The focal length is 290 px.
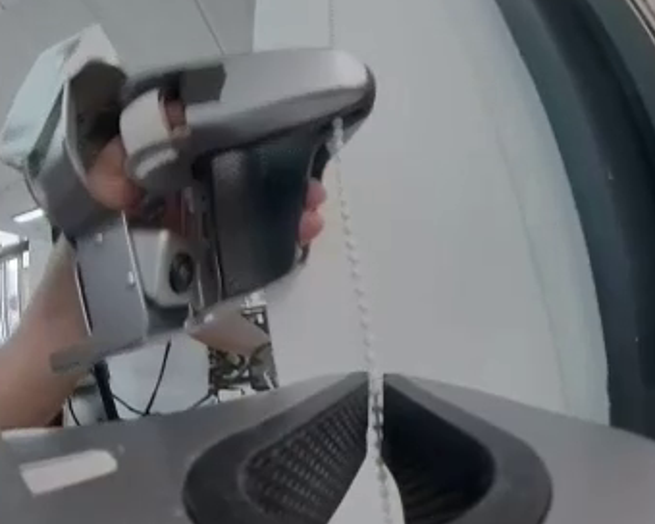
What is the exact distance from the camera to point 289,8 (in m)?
0.20

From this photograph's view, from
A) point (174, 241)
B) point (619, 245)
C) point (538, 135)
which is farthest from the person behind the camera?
point (538, 135)

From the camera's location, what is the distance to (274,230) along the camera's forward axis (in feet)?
0.47

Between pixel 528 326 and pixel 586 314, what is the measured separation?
5.0 centimetres

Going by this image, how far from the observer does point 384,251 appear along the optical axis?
17.7cm

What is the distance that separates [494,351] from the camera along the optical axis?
163 mm

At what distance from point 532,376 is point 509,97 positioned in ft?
0.68

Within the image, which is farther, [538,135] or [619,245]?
[538,135]

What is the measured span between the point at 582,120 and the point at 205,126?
23.6cm

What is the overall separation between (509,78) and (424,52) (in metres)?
0.07

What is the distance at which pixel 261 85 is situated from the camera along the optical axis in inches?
3.75

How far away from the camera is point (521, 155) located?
17.0 centimetres

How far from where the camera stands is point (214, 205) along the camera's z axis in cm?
14.2

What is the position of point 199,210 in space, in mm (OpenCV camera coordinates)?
(-66, -25, 144)

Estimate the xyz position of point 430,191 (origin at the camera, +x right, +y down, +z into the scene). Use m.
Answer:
(0.066, -0.045, 0.176)

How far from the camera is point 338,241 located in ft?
0.59

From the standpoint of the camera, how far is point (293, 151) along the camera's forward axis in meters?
0.14

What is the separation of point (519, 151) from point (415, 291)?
12.8 cm

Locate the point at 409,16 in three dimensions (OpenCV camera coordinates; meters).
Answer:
(0.063, -0.210, 0.192)

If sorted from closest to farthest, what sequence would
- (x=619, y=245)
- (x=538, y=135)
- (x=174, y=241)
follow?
(x=174, y=241)
(x=619, y=245)
(x=538, y=135)

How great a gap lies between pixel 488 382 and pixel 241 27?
2292 mm

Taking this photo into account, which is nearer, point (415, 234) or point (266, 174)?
point (266, 174)

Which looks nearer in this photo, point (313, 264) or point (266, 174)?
point (266, 174)
